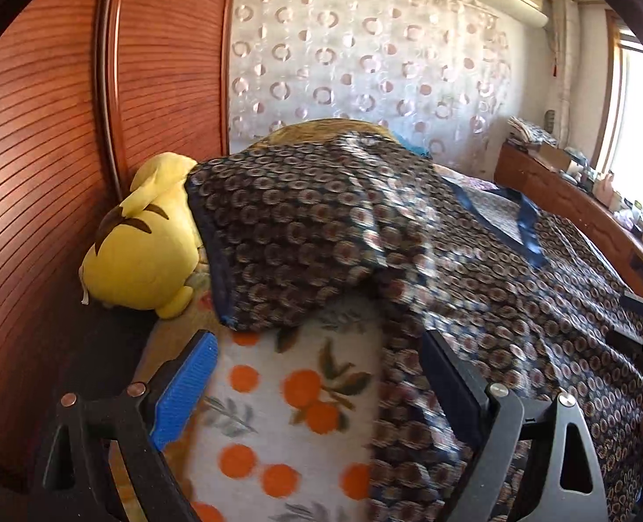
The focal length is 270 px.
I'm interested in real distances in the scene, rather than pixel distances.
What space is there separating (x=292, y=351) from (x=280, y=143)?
26.6cm

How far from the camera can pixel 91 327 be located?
35.0 cm

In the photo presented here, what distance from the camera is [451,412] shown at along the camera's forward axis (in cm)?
7.3

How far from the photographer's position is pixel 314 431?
127mm

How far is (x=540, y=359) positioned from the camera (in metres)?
0.16

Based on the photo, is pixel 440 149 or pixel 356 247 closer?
pixel 356 247

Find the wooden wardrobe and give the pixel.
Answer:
(50, 164)

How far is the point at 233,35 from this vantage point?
1.42 m

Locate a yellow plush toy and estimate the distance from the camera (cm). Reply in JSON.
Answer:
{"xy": [143, 253], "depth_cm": 37.7}

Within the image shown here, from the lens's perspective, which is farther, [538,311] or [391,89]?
[391,89]

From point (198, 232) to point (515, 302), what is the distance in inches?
11.62

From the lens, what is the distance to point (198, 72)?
72.4 centimetres

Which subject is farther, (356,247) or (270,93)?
(270,93)

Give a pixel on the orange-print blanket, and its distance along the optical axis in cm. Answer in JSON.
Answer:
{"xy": [280, 407], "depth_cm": 13.6}

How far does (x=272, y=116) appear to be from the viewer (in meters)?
1.85

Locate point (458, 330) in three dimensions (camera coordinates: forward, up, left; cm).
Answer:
(18.3, -5.2, -10.4)

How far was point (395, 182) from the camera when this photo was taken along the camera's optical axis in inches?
9.63

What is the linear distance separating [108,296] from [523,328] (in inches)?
22.62

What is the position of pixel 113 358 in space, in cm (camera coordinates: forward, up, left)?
(33.3, -16.3, 34.5)

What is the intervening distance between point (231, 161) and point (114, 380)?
1.250 ft
